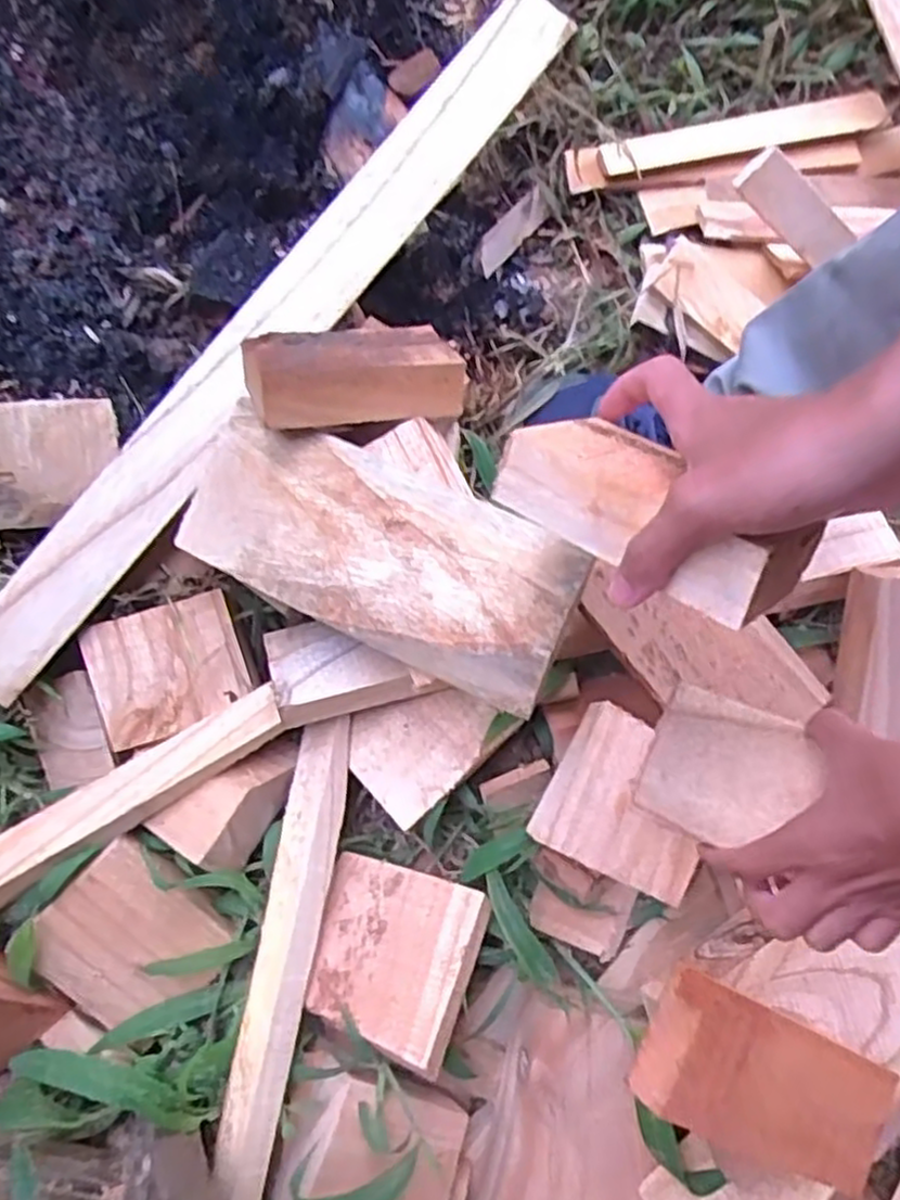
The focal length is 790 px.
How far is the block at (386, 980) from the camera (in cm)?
57.0
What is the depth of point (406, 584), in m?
0.520
